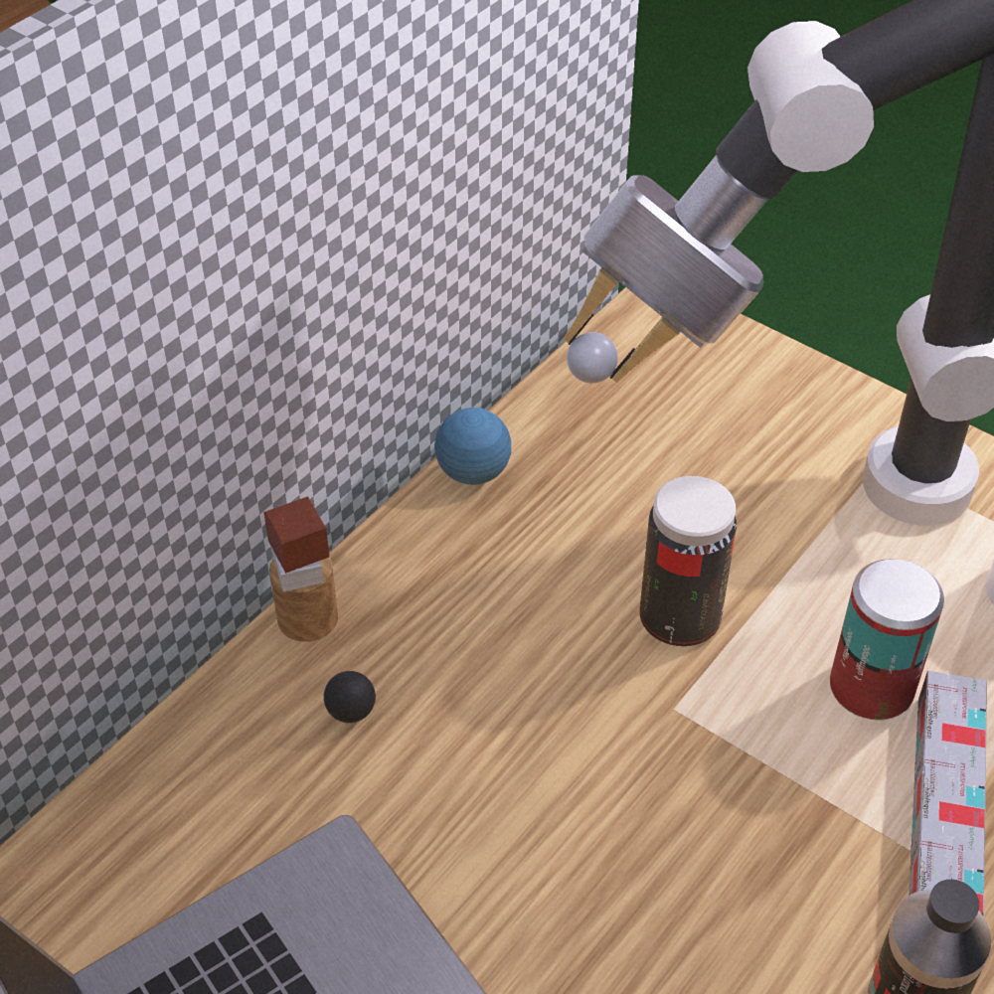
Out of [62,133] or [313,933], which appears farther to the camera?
[313,933]

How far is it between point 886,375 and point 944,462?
1387 millimetres

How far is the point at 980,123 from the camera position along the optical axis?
1.14m

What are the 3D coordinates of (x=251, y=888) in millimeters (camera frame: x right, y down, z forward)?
(-173, 276, 1162)

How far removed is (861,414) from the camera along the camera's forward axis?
1.50m

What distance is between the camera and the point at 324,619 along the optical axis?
1311mm

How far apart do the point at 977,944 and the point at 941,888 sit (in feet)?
0.14

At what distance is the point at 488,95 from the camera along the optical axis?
52.35 inches

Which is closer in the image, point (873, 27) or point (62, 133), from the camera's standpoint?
point (62, 133)

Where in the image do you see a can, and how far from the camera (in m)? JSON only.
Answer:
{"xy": [886, 638], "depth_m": 1.194}

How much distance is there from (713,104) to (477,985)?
243.5cm

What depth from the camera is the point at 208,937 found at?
113.7 cm

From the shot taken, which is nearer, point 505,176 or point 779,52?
point 779,52

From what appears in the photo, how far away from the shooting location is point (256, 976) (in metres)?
1.12

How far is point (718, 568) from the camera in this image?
4.100 feet

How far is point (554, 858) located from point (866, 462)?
0.46 metres

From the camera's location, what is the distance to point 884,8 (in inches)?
136.84

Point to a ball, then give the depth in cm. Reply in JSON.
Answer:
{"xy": [349, 697], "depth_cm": 124.3}

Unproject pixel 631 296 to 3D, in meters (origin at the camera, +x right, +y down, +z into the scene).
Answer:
(0.131, -0.195, 1.606)
